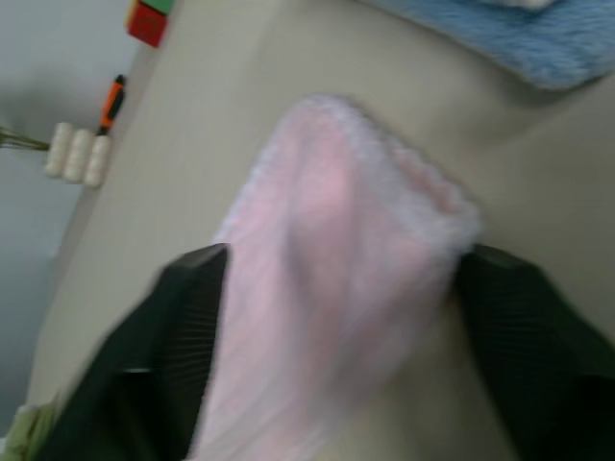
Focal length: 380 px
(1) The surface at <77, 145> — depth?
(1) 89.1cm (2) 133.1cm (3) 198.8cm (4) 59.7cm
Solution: (4) 59.7cm
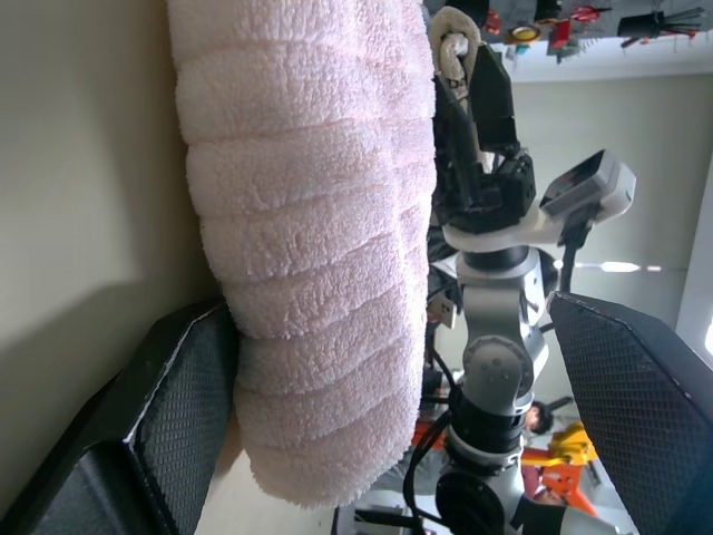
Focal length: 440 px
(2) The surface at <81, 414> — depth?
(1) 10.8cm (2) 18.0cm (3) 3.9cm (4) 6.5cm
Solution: (4) 6.5cm
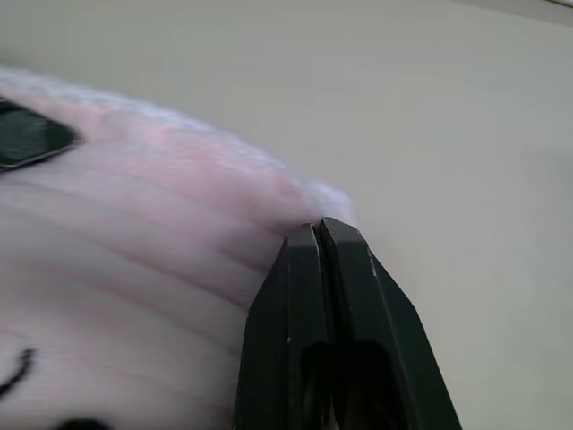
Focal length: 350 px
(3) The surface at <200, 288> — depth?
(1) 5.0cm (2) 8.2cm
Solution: (2) 8.2cm
